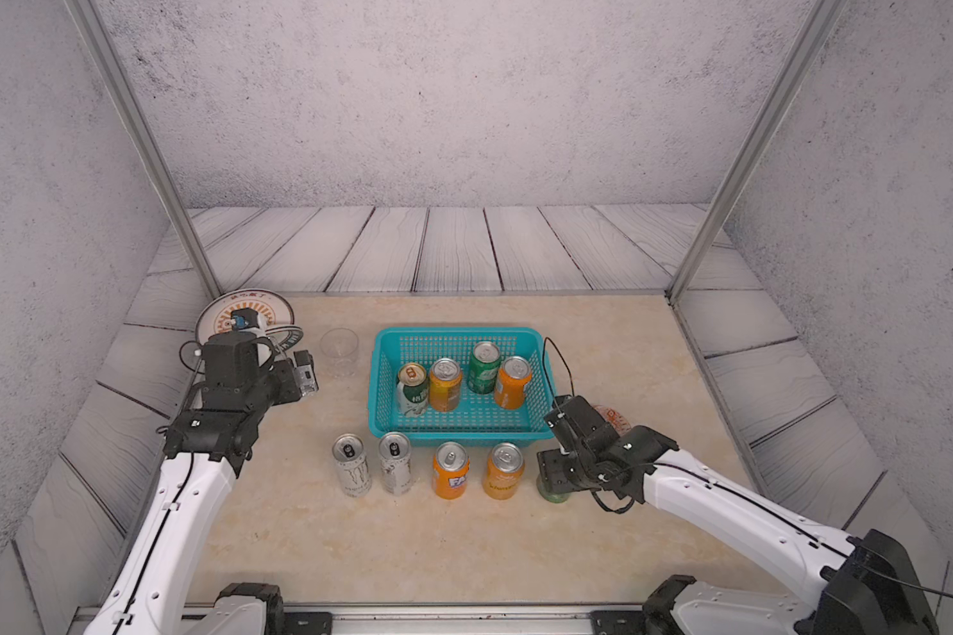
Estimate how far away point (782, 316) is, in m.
0.91
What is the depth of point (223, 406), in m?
0.57
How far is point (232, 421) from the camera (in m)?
0.53
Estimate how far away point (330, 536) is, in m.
0.86
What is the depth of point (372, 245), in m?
1.15
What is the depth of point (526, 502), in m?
0.89
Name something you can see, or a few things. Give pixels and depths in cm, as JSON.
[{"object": "gold green can", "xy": [412, 405], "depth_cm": 96.2}, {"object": "green can", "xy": [484, 365], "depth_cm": 96.4}, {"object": "orange can", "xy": [504, 468], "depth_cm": 82.2}]
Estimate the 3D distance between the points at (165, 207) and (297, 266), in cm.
31.4
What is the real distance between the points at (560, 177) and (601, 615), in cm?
81.6
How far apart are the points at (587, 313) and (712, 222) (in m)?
0.33
